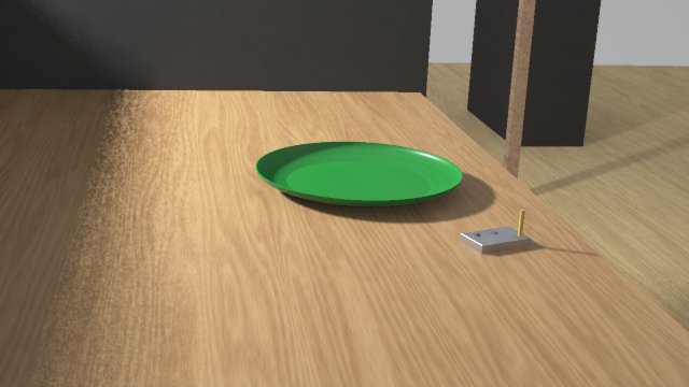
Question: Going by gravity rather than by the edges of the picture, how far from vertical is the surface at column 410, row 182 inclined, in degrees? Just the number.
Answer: 90

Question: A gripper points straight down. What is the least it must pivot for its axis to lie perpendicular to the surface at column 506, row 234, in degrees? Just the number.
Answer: 0

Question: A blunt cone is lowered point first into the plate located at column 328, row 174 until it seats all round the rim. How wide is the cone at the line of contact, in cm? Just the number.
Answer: 24.0

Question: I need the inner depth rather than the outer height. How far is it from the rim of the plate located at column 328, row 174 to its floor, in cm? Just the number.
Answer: 1.8

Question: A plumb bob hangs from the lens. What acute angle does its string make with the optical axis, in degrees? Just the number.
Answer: 72

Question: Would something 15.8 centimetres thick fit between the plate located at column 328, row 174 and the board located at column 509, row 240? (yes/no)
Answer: no

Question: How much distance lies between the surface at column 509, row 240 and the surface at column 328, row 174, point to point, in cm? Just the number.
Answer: 28.5

